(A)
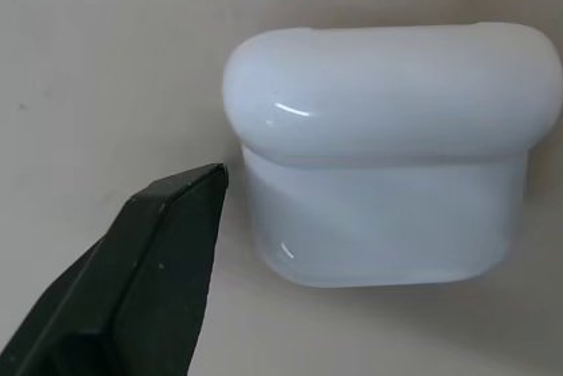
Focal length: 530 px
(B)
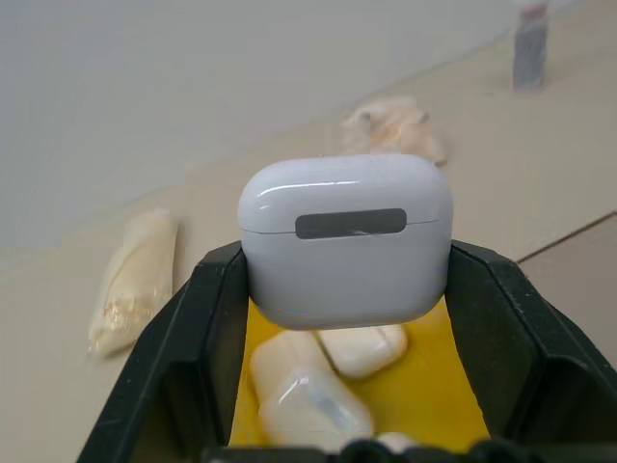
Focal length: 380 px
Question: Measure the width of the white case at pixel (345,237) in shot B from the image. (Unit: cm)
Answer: 4.7 centimeters

